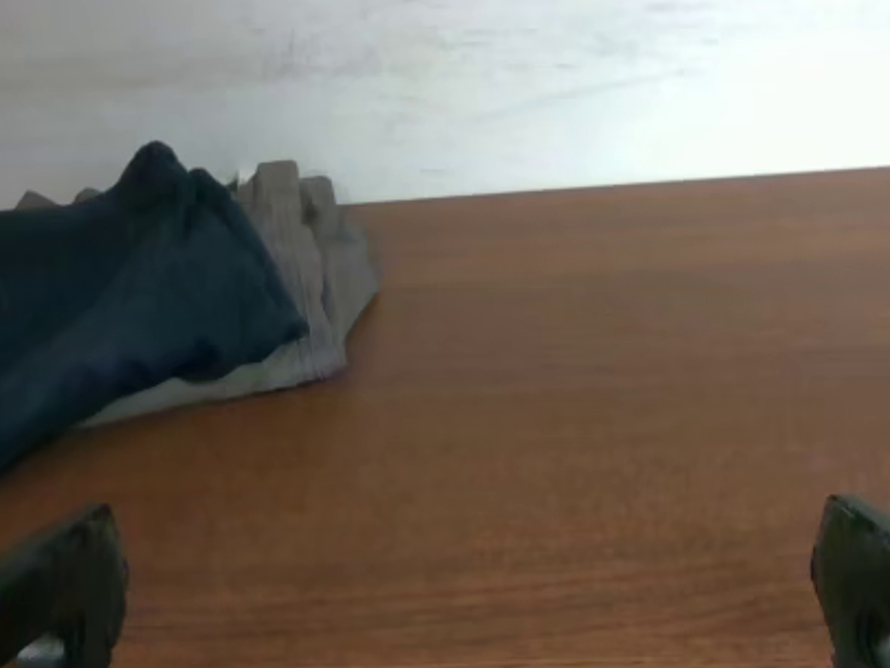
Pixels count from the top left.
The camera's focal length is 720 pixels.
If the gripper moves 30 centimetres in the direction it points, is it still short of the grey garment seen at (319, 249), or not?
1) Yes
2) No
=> 1
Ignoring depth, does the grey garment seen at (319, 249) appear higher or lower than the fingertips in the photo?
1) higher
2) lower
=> 1
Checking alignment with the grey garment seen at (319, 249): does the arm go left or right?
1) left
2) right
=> 1
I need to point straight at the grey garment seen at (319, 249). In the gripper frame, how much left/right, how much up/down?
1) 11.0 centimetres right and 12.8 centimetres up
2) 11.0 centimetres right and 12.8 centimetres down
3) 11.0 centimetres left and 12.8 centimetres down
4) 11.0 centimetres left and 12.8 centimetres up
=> 3
